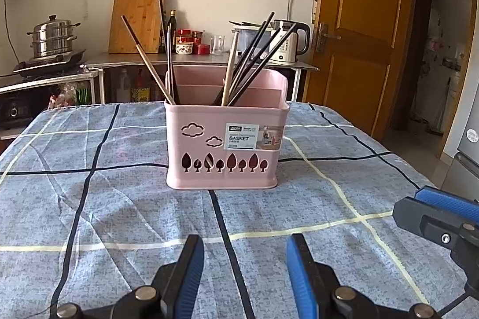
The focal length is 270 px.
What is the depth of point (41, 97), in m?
1.078
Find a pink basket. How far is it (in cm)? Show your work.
Position in the image: (219, 148)
Edge pixels: (167, 127), (283, 127)
Size in pixels = 283 - 167 = 116 px
Physical size ~ 13.7 cm
Depth = focal length * physical size / size in pixels = 270 * 13.7 / 116 = 31.9 cm
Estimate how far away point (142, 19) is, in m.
1.308
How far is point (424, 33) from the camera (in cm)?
244.2
